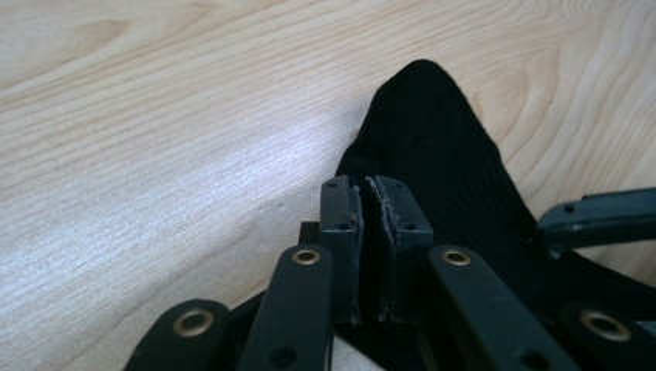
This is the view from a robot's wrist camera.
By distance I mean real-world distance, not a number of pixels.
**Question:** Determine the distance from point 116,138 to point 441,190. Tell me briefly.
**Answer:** About 0.114 meters, straight-line.

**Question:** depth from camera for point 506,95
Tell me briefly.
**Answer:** Somewhere near 0.183 meters.

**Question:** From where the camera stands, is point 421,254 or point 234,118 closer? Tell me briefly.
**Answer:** Looks like point 421,254.

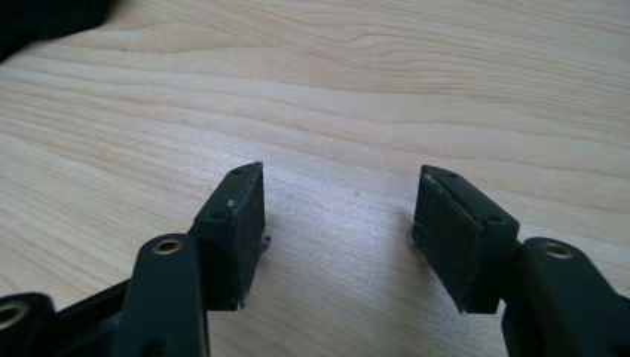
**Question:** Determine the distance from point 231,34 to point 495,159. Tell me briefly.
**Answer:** About 0.130 meters, straight-line.

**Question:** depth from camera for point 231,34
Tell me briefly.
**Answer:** Somewhere near 0.156 meters.

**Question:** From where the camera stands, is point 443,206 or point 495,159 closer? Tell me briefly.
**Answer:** Looks like point 443,206.

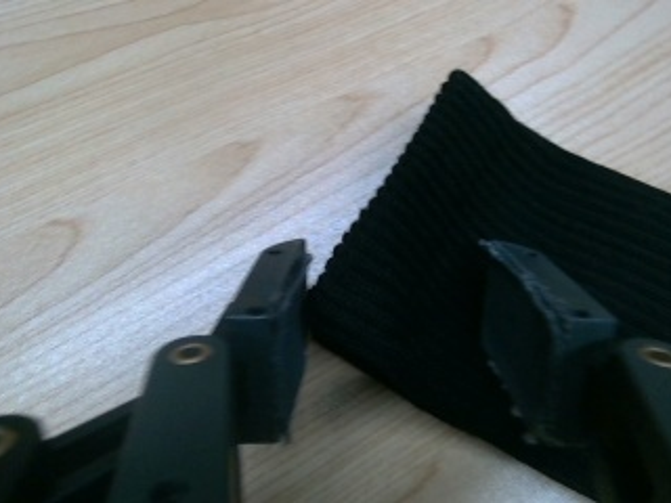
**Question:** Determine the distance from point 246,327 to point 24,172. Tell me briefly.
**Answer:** About 0.095 meters, straight-line.

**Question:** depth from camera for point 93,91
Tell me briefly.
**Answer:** Somewhere near 0.135 meters.

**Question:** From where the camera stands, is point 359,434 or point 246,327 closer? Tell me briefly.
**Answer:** Looks like point 246,327.

